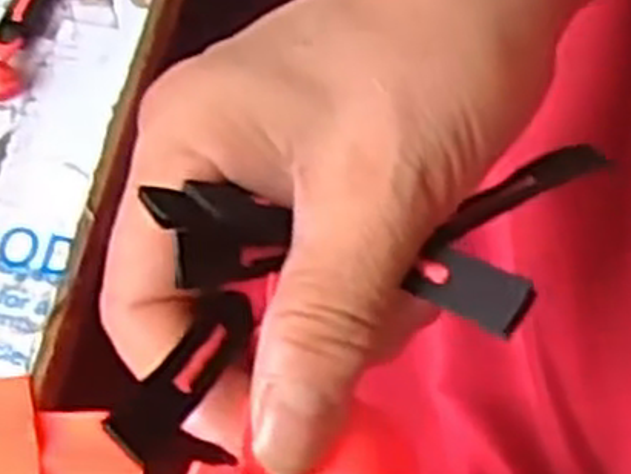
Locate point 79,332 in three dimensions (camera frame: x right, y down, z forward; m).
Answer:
(-0.070, 0.028, 0.331)

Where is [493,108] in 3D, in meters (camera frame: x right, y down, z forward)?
(0.036, -0.026, 0.227)

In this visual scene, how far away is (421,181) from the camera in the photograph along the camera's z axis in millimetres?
221

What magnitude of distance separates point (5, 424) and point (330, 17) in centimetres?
15.9

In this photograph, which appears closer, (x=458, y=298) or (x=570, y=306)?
(x=458, y=298)

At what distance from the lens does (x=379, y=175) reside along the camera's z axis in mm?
219

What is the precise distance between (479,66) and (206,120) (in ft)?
0.184

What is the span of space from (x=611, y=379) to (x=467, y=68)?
11.2 centimetres

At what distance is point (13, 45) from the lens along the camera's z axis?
36.0cm

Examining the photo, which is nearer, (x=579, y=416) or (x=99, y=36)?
(x=579, y=416)

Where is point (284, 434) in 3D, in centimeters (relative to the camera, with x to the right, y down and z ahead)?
(-0.6, 3.9, 22.2)

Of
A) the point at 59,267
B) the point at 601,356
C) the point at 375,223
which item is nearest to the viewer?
the point at 375,223

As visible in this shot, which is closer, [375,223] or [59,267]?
[375,223]

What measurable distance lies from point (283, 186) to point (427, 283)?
1.40 inches

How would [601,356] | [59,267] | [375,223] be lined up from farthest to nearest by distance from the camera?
[59,267]
[601,356]
[375,223]

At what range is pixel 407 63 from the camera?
0.223m

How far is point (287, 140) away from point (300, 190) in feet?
0.035

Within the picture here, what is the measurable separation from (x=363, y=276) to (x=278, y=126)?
3.5 centimetres

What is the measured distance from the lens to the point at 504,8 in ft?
0.745

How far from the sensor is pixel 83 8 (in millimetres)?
368

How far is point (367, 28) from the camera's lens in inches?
8.93

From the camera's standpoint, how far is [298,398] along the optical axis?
0.221m

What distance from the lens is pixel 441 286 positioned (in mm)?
226
